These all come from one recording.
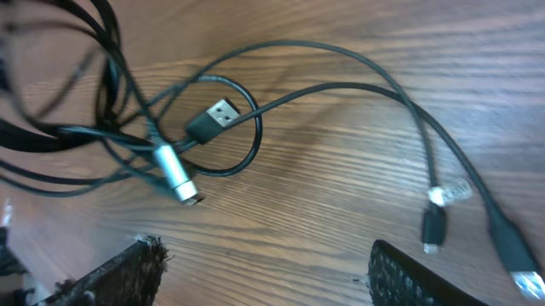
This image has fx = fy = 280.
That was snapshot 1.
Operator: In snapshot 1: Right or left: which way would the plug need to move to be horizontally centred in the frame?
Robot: left
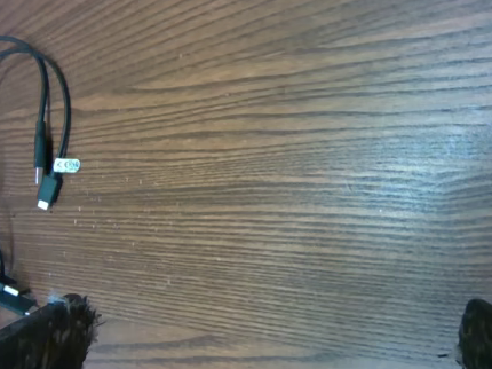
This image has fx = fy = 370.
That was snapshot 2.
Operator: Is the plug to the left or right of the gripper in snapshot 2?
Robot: left
